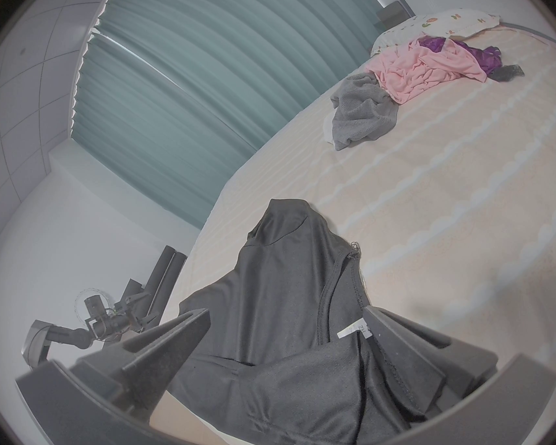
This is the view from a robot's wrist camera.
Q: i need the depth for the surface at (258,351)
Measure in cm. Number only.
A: 19.7
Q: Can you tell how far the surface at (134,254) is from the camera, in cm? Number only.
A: 176.1
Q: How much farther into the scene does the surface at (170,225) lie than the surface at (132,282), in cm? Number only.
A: 66.9
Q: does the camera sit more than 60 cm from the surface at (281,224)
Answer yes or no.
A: No
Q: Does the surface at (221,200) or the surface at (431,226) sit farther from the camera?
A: surface at (221,200)
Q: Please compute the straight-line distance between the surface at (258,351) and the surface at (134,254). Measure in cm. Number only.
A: 242.1
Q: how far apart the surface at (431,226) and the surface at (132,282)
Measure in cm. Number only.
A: 252.4
